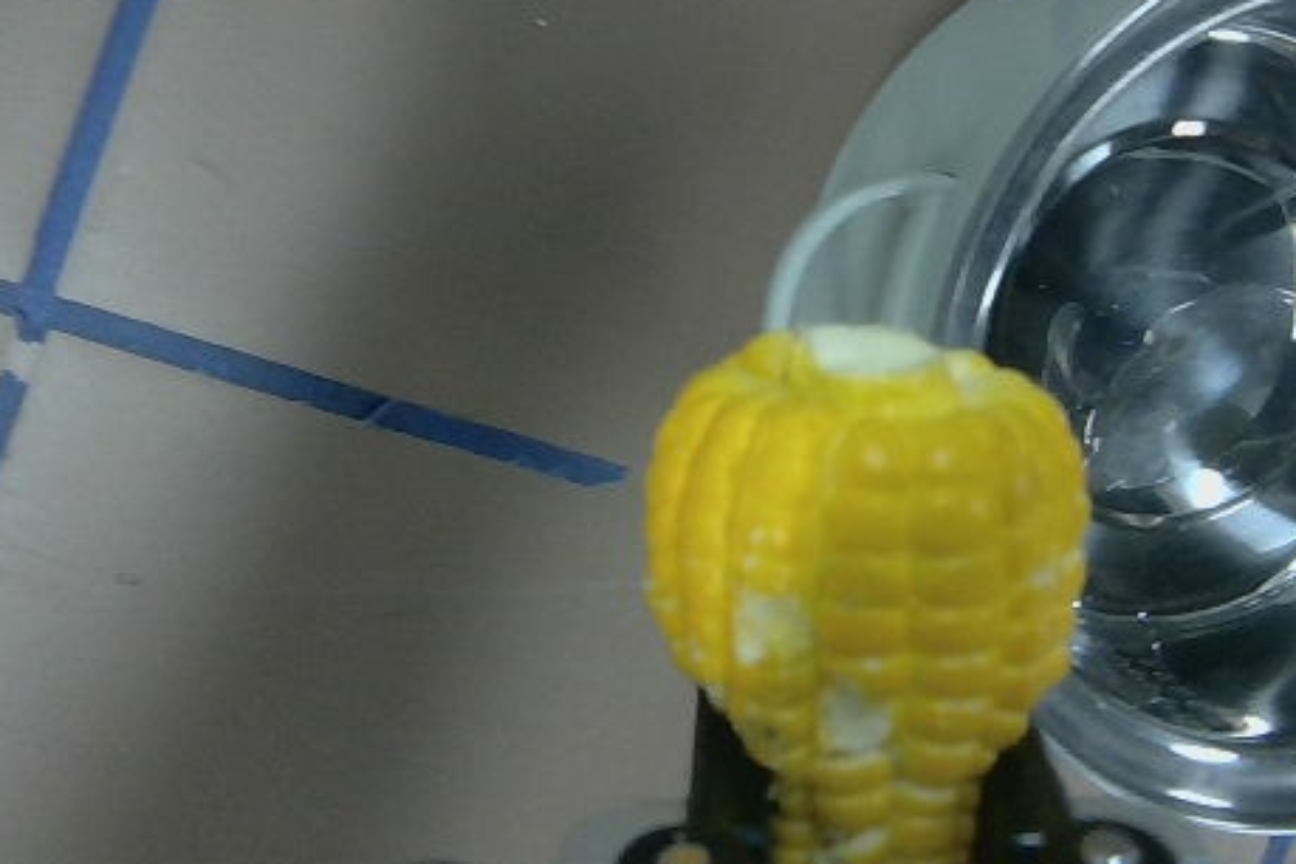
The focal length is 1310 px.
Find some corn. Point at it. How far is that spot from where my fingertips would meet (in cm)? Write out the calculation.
Where the fingertips would meet: at (854, 748), depth: about 16.0 cm
Corn: at (868, 512), depth: about 12.5 cm
Ahead = object depth - fingertip depth = 12.5 - 16.0 = -3.5 cm
Right of the fingertips: about -0.1 cm
Down from the fingertips: about -3.5 cm
Total distance = sqrt(ahead^2 + right^2 + down^2) = sqrt((-3.5)^2 + (-0.1)^2 + (-3.5)^2) = 5.0 cm
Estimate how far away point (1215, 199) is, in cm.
42.8
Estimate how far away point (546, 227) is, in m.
0.417
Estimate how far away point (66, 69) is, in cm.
38.0
